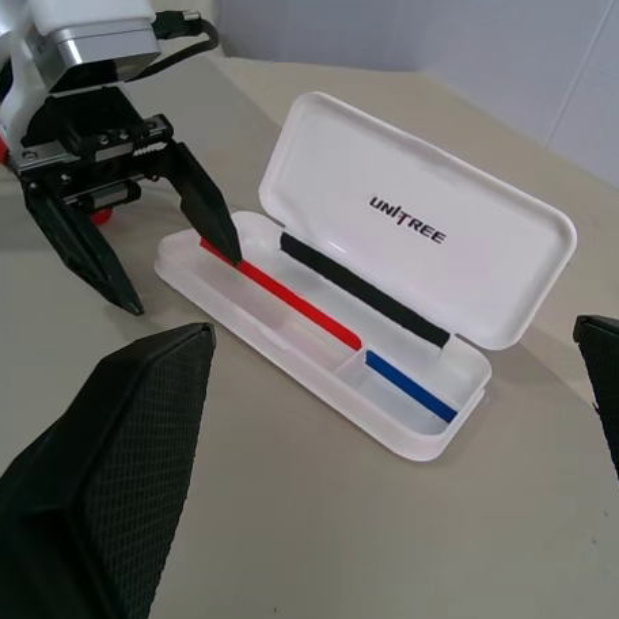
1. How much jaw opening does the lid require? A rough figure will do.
90 mm or so.
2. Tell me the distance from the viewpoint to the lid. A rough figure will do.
Somewhere near 301 mm.
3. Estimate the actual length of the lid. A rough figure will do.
I'd put the lid at 185 mm.
